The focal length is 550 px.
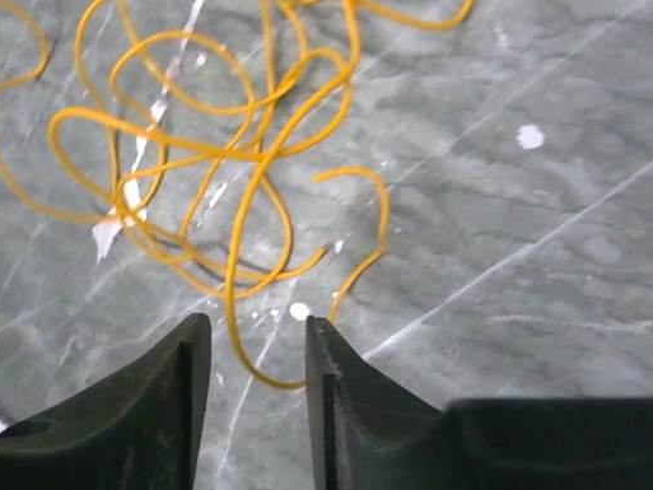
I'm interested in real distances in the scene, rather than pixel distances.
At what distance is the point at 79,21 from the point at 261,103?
0.081m

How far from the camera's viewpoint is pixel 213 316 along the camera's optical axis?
0.212m

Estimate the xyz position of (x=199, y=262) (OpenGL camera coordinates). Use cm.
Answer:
(-4.9, -0.7, -20.9)

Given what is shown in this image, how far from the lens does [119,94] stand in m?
0.205

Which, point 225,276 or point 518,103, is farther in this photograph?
point 225,276

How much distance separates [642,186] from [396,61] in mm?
80

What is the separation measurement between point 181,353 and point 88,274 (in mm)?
127

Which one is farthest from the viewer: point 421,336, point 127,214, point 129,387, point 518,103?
point 127,214

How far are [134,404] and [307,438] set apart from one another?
0.453 ft

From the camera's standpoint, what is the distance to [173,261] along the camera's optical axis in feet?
0.696

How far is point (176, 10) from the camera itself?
0.632 ft

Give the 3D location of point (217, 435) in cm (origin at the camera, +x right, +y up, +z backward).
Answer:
(-4.6, -7.9, -22.3)

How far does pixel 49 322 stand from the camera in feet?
0.776

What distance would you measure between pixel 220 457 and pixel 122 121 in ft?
0.463

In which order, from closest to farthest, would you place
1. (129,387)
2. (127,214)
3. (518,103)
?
(129,387), (518,103), (127,214)

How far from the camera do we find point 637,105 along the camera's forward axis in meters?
0.162

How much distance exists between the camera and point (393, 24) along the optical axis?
0.573ft

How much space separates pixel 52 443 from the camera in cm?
6.3

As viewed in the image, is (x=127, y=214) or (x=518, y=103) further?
(x=127, y=214)

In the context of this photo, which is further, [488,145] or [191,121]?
[191,121]

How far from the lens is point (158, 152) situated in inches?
8.07

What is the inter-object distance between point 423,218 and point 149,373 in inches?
4.36

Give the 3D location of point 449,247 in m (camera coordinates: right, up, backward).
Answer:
(0.039, -0.001, -0.183)
